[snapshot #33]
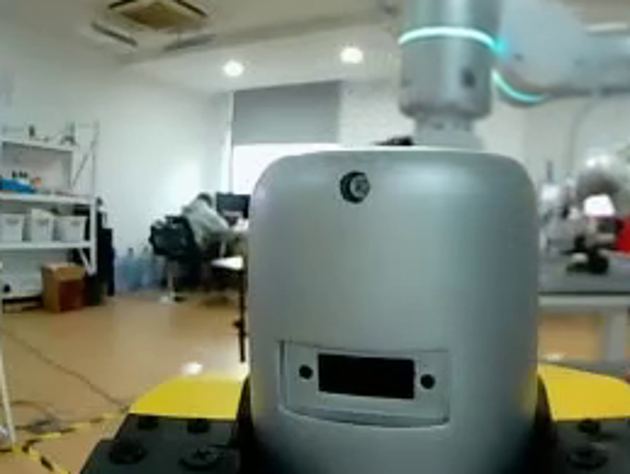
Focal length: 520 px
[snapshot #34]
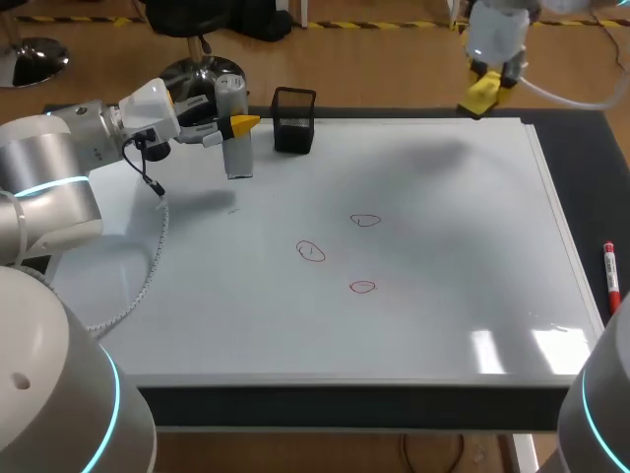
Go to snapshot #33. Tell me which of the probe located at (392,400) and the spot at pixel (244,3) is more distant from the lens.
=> spot at pixel (244,3)
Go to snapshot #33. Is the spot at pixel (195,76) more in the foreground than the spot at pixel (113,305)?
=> no
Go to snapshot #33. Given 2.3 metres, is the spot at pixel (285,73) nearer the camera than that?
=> no
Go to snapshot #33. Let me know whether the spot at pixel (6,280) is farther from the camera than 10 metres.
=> no
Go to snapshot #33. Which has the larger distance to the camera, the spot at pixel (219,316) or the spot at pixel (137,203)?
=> spot at pixel (137,203)
